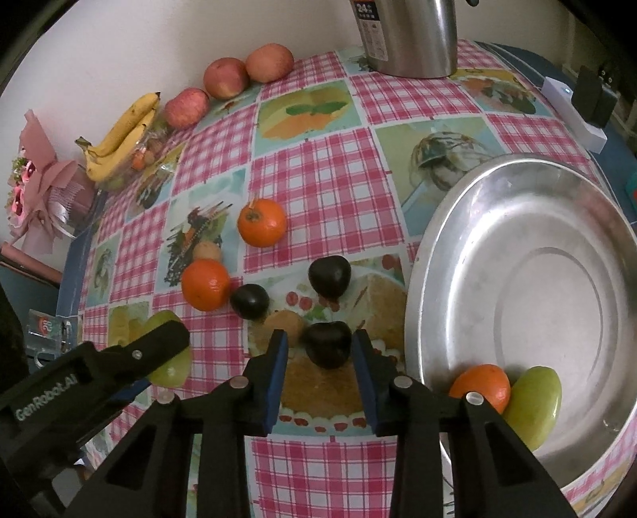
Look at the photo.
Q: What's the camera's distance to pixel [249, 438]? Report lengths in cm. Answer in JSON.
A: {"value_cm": 14.3}
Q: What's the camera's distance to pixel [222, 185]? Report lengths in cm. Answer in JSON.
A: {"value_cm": 22.9}
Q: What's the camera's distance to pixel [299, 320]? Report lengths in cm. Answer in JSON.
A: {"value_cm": 14.5}
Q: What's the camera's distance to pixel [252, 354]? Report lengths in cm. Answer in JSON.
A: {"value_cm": 16.4}
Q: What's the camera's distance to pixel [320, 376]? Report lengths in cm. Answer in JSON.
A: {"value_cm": 14.5}
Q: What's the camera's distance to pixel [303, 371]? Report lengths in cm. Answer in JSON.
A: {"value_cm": 14.9}
